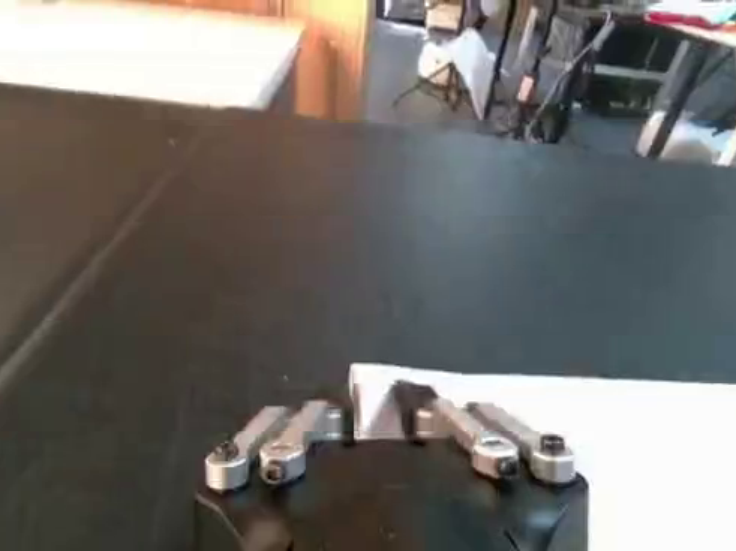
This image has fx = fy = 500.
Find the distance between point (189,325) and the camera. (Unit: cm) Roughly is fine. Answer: 27 centimeters
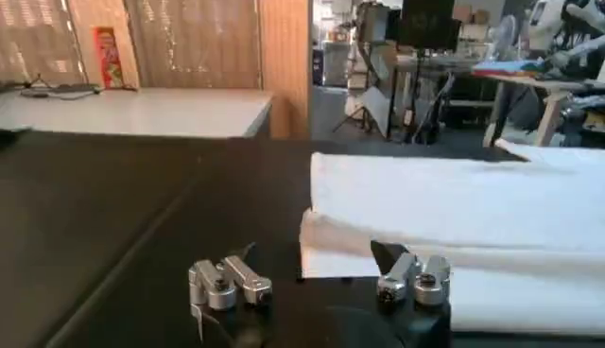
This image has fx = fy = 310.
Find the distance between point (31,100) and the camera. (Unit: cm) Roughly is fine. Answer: 96 centimeters
